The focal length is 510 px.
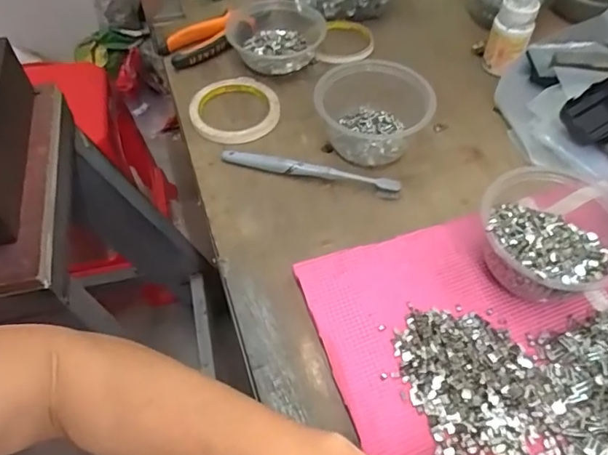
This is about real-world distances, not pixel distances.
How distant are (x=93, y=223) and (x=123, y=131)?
385mm

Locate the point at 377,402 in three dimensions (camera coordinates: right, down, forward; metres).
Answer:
(0.054, 0.127, 0.371)

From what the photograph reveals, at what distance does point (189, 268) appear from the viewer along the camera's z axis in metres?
1.035

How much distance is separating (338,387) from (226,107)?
1.088 ft

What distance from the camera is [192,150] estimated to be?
53.6 cm

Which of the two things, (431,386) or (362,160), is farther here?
(362,160)

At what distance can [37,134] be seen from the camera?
593 millimetres

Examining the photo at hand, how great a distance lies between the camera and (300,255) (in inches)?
17.97

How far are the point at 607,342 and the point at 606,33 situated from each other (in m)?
0.412

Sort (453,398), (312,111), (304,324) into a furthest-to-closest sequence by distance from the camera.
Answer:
(312,111), (304,324), (453,398)

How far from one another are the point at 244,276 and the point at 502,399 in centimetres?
22.6

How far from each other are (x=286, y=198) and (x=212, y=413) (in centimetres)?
23.7

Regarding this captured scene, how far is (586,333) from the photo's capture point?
392mm

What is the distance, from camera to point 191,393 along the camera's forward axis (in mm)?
315

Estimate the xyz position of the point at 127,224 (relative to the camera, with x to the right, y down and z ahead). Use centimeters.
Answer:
(-29.8, -0.4, 87.3)

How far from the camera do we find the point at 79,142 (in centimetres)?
71.7

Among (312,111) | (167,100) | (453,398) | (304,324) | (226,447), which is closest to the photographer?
(226,447)

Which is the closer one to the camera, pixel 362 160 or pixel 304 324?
pixel 304 324

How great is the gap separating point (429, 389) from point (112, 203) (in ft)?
2.004

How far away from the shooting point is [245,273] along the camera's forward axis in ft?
1.474

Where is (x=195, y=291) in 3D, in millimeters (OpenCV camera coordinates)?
(-221, 132, 1051)

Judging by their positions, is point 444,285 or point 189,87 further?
point 189,87

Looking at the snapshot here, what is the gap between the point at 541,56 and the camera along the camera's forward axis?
603 millimetres
